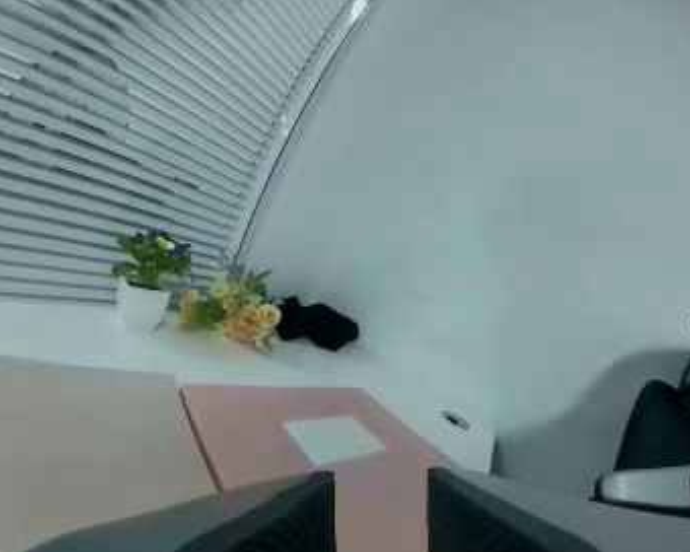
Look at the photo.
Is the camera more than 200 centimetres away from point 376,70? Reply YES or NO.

NO

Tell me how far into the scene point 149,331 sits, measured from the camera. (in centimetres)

around 43.1 centimetres

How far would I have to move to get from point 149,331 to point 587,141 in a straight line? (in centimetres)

around 97.7 centimetres

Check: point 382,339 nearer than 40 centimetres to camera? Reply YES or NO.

NO

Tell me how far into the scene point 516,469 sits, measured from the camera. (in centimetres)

around 55.5 centimetres

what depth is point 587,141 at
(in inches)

around 23.1 inches

